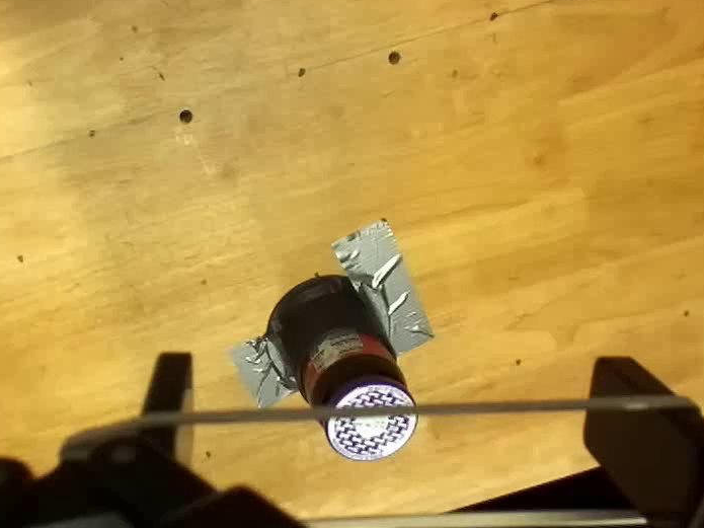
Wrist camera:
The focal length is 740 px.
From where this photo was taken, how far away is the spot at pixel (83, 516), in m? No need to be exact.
0.11
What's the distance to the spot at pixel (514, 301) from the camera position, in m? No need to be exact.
0.67
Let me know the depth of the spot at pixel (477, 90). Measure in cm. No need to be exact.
58
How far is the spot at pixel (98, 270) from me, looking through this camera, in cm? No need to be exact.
57
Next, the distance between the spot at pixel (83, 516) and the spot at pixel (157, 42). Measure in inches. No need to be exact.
18
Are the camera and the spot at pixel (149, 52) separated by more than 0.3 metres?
Yes
